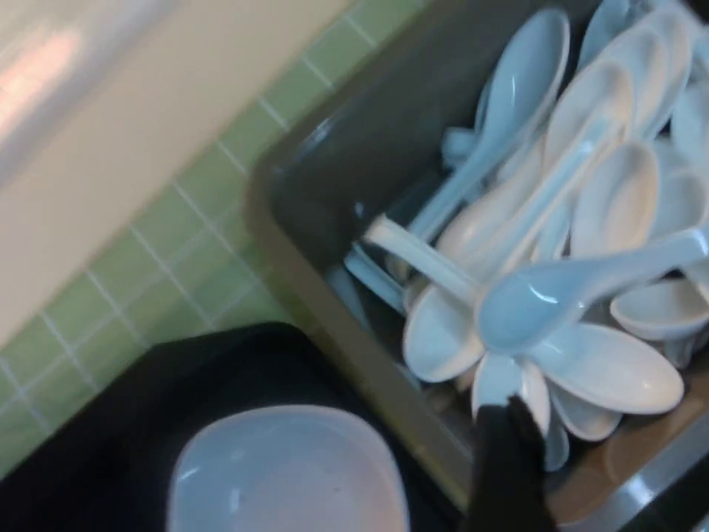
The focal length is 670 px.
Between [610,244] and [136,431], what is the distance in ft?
0.918

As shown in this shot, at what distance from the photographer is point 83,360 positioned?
42.2 centimetres

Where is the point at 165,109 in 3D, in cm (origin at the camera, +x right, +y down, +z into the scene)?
(-10.3, -8.5, 37.4)

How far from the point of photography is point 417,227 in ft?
1.178

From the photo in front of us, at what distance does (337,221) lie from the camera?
36.4 cm

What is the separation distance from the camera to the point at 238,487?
0.379 meters

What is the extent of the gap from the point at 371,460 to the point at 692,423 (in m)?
0.156

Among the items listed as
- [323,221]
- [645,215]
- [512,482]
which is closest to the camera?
[512,482]

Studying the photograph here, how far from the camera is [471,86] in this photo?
0.359m

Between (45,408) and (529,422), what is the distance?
1.278ft

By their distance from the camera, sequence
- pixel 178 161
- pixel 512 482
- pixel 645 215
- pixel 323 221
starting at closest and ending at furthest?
1. pixel 512 482
2. pixel 645 215
3. pixel 323 221
4. pixel 178 161

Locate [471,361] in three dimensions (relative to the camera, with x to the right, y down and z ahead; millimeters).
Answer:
(55, 45, 311)

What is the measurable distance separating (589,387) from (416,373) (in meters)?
0.079

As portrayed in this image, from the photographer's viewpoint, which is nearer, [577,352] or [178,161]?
[577,352]

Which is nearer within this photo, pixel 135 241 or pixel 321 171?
pixel 321 171

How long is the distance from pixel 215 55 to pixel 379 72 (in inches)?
4.06

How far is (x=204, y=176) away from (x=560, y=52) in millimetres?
229

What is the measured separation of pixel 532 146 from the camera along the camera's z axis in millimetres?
340

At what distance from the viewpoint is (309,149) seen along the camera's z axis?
322mm

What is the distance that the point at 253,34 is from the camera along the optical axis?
15.01 inches

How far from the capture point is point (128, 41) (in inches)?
11.65

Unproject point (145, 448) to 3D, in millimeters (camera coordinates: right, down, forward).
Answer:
(-123, 107, 400)

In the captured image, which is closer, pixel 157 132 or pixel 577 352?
pixel 577 352
